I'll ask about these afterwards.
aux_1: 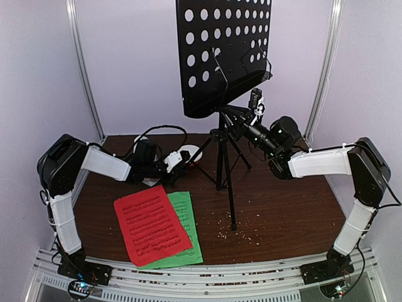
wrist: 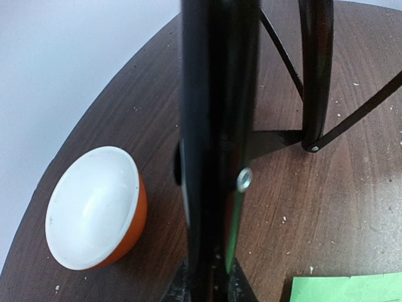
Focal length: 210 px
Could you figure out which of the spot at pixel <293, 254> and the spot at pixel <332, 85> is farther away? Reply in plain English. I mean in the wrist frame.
Between the spot at pixel <293, 254> and the spot at pixel <332, 85>, the one lying at greater depth is the spot at pixel <332, 85>.
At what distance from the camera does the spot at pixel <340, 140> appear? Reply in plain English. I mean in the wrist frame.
The estimated depth of the spot at pixel <340, 140> from the camera is 181mm.
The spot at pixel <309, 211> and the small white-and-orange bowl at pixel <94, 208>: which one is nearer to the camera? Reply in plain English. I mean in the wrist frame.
Of the spot at pixel <309, 211> and the small white-and-orange bowl at pixel <94, 208>, the one in front from the camera's view is the spot at pixel <309, 211>.
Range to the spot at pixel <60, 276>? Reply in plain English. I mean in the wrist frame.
Judging by eye, the spot at pixel <60, 276> is 185mm from the camera.
